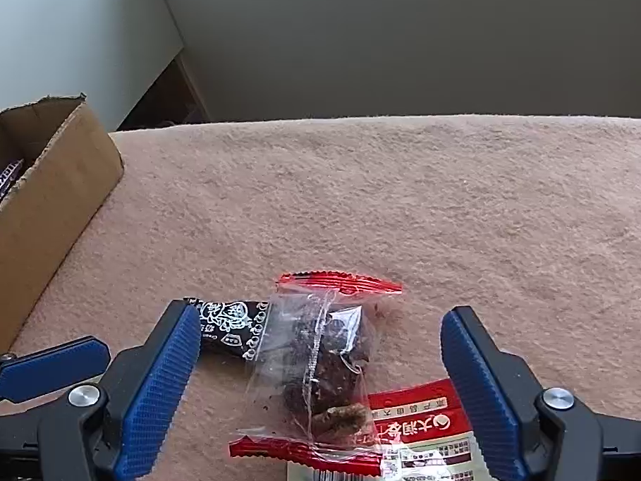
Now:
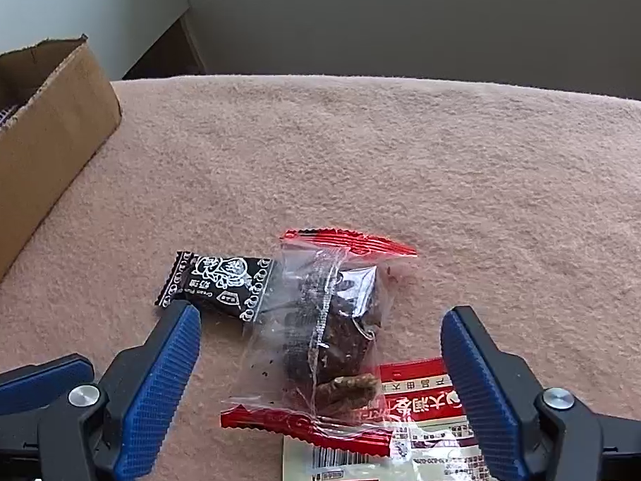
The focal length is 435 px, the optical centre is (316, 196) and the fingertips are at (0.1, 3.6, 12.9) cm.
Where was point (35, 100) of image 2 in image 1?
[41, 160]
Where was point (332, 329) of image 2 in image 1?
[323, 365]
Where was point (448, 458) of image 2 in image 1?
[435, 475]
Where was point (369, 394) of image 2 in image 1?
[359, 422]
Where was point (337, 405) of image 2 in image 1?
[331, 432]
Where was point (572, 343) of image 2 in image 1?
[552, 364]
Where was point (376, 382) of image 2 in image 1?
[365, 410]
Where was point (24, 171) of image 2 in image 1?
[35, 227]
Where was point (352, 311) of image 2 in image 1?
[341, 348]
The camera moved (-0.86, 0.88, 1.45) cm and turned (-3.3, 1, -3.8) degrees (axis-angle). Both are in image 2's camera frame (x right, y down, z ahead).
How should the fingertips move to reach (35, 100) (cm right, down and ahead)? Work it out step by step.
In image 1: (41, 160)
Lens distortion: too large to triangulate
Depth ≈ 19.6 cm
Right of the camera ≈ -15.3 cm
Down from the camera ≈ -5.2 cm
From the fingertips = (right, down, depth) - fingertips = (-15.3, -5.2, 19.6) - (0.1, 3.6, 12.9) = (-15.4, -8.8, 6.7) cm
Would the fingertips close on that exact spot? no
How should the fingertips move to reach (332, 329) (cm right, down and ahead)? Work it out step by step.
In image 1: (323, 365)
Lens distortion: small
With the camera's turn undone = (323, 365) rotated by (3.3, -1, 3.8) degrees = (305, 337)
Shift in x = 305 - 332 = -27 px
Pixels from centre = 305 - 316 = -11 px
Depth = (focal length · move right - pixels from centre · move ahead) / shift = (435 · (-0.86) - (-11) · 1.45) / (-27) = (-374.1 - (-15.95)) / (-27) = -358.15 / (-27) = 13.3 cm
Right of the camera = (x - centre x) · depth / focal length = (332 - 316) · 13.3 / 435 = 0.5 cm
Down from the camera = (y - centre y) · depth / focal length = (329 - 196) · 13.3 / 435 = 4.1 cm
From the fingertips = (right, down, depth) - fingertips = (0.5, 4.1, 13.3) - (0.1, 3.6, 12.9) = (0.4, 0.5, 0.4) cm
Would the fingertips close on that exact spot? yes
